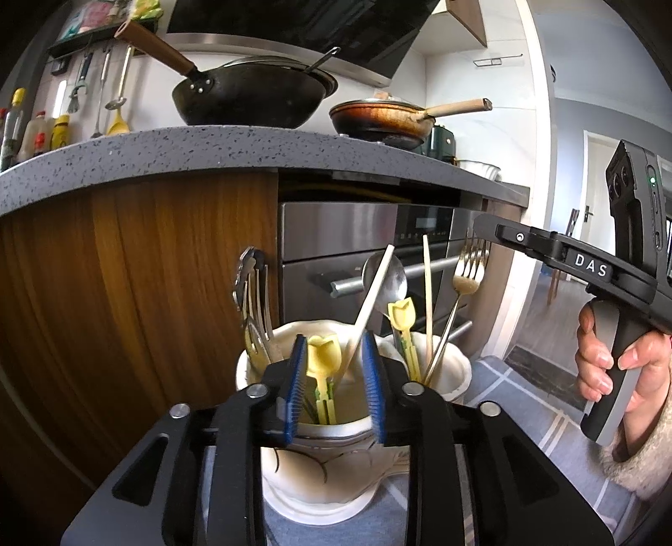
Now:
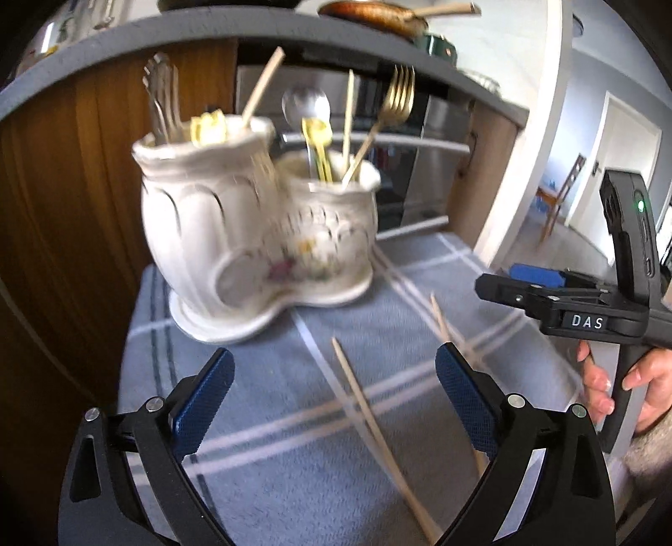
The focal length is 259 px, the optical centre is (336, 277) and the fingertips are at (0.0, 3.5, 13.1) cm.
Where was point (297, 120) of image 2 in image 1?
[383, 305]
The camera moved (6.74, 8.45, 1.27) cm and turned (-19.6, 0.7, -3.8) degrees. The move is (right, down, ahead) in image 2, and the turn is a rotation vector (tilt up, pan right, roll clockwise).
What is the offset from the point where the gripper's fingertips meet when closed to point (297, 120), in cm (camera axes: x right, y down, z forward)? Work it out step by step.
In image 1: (383, 305)
Lens distortion: too large to triangulate
Estimated depth: about 18.8 cm
Right of the camera: about -3.3 cm
Down from the camera: about -13.3 cm
From the fingertips = (right, down, depth) - fingertips = (-3.3, -13.3, 18.8) - (0.0, 3.5, 13.1) = (-3.3, -16.8, 5.7) cm
Between the fingers? no
